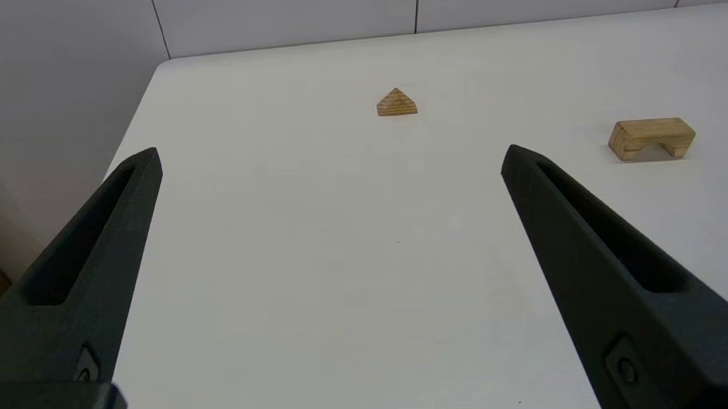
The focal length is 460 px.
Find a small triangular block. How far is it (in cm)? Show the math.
Pixel: (397, 104)
Edges: (378, 103), (412, 100)
Span in the image = √((412 - 378)² + (103 - 100)²) = 34 px
Actual span ≈ 4.1 cm
Depth = focal length · actual span / span in the image = 460 · 4.1 / 34 = 55.5 cm
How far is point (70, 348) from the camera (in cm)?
6.9
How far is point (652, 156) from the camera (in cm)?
45.8
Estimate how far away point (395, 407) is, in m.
0.301
